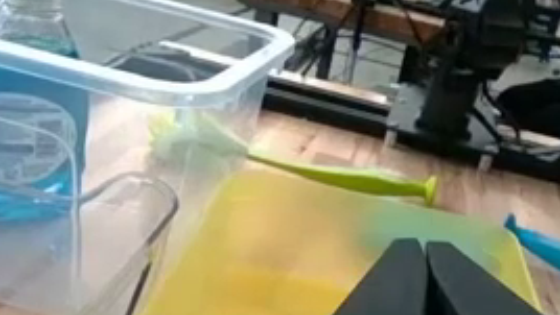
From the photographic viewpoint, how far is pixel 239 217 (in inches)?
17.72

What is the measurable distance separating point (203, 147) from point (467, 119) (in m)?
0.474

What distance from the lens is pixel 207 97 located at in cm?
32.7

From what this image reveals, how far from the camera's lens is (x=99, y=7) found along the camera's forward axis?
496 millimetres

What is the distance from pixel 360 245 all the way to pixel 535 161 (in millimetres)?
417

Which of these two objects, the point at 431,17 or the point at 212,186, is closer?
the point at 212,186

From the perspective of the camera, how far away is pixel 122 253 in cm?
38.7

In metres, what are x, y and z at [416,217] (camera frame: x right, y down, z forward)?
(0.090, 0.039, 0.433)

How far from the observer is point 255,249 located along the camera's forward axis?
1.499 feet

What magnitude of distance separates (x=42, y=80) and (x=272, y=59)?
126 mm

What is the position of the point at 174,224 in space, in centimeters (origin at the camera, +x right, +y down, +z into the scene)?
(-5.9, 3.9, 40.2)

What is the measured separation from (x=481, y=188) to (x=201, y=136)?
1.445ft

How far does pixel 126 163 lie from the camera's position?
36.2cm

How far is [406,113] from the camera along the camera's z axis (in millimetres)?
828

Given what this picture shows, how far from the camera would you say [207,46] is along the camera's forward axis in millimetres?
481

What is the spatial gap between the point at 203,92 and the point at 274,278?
174mm

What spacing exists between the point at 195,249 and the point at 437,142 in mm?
473

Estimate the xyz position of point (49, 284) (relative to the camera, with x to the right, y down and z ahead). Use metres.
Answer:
(-0.126, 0.071, 0.395)

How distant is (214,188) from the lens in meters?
0.434
